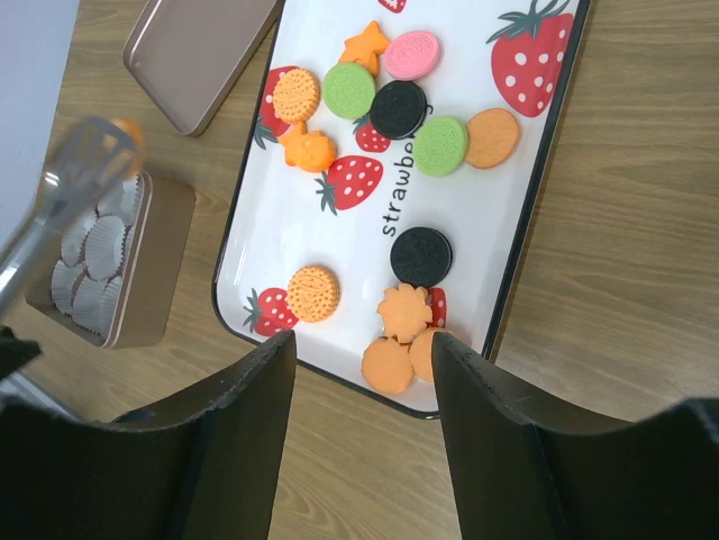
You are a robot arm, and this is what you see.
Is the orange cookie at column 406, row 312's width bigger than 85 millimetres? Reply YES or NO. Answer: NO
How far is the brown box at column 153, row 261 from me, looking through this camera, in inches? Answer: Roughly 17.3 inches from the viewpoint.
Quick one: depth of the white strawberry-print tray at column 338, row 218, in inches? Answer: Close to 14.8 inches.
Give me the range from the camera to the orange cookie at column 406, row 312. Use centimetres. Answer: About 32.5 centimetres.
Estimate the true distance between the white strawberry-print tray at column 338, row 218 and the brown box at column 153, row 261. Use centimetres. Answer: Best guess: 20.3 centimetres.
